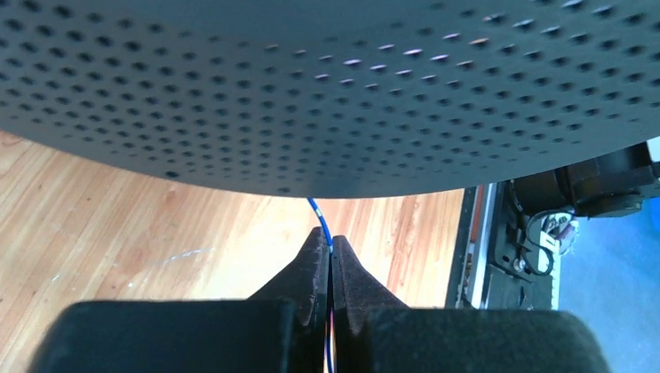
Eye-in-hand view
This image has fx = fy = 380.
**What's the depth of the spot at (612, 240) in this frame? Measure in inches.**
roughly 20.9 in

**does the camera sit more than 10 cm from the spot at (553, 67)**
nope

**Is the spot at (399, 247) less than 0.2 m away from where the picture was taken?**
nope

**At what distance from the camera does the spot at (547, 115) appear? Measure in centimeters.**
roughly 7.2 cm

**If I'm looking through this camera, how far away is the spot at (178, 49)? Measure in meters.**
roughly 0.064 m

